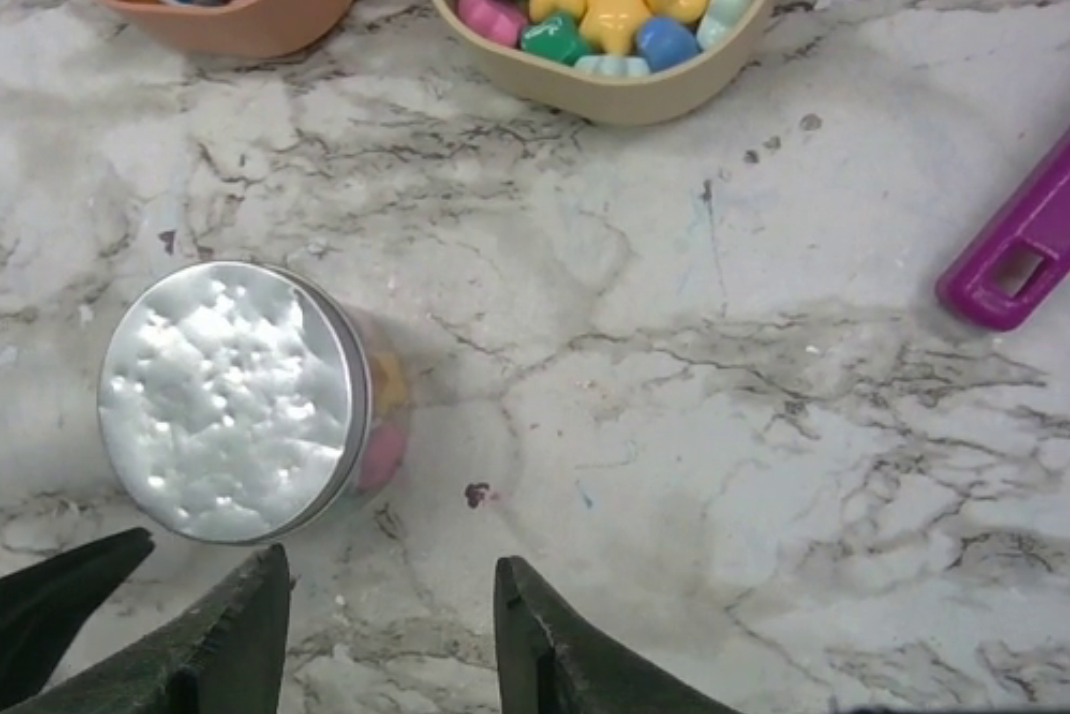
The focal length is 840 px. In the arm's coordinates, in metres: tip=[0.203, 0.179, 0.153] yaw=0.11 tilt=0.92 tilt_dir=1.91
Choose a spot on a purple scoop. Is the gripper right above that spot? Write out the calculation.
Purple scoop: pixel (1045, 228)
Going straight down, the gripper lands at: (528, 531)
Gap right in the picture ~ 0.142 m
Gap up in the picture ~ 0.080 m
Picture right, in the arm's axes = (cos(yaw), sin(yaw)) = (cos(0.11), sin(0.11)) = (0.994, 0.110)
Picture up, in the arm's axes = (-sin(yaw), cos(yaw)) = (-0.110, 0.994)
Move = gap right * picture right + gap up * picture up = 0.142 * (0.994, 0.110) + 0.080 * (-0.110, 0.994) = (0.132, 0.095) m
Target = tip + move = (0.203, 0.179) + (0.132, 0.095) = (0.335, 0.274) m
Distance to move = sqrt(0.132**2 + 0.095**2) = 0.163 m
Lined up (within 0.02 m)? 0.163 >= 0.02, so no
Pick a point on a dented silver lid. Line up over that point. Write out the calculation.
Dented silver lid: pixel (234, 393)
Going straight down, the gripper lands at: (528, 531)
Gap right in the picture ~ -0.073 m
Gap up in the picture ~ 0.043 m
Picture right, in the arm's axes = (cos(yaw), sin(yaw)) = (cos(0.11), sin(0.11)) = (0.994, 0.110)
Picture up, in the arm's axes = (-sin(yaw), cos(yaw)) = (-0.110, 0.994)
Move = gap right * picture right + gap up * picture up = -0.073 * (0.994, 0.110) + 0.043 * (-0.110, 0.994) = (-0.077, 0.035) m
Target = tip + move = (0.203, 0.179) + (-0.077, 0.035) = (0.126, 0.214) m
Distance to move = sqrt((-0.077)**2 + 0.035**2) = 0.085 m
Lined up before moving (within 0.02 m)? 0.085 >= 0.02, so no
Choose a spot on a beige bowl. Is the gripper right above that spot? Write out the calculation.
Beige bowl: pixel (635, 99)
Going straight down, the gripper lands at: (528, 531)
Gap right in the picture ~ 0.040 m
Gap up in the picture ~ 0.124 m
Picture right, in the arm's axes = (cos(yaw), sin(yaw)) = (cos(0.11), sin(0.11)) = (0.994, 0.110)
Picture up, in the arm's axes = (-sin(yaw), cos(yaw)) = (-0.110, 0.994)
Move = gap right * picture right + gap up * picture up = 0.040 * (0.994, 0.110) + 0.124 * (-0.110, 0.994) = (0.026, 0.128) m
Target = tip + move = (0.203, 0.179) + (0.026, 0.128) = (0.229, 0.307) m
Distance to move = sqrt(0.026**2 + 0.128**2) = 0.131 m
Lined up (within 0.02 m)? 0.131 >= 0.02, so no
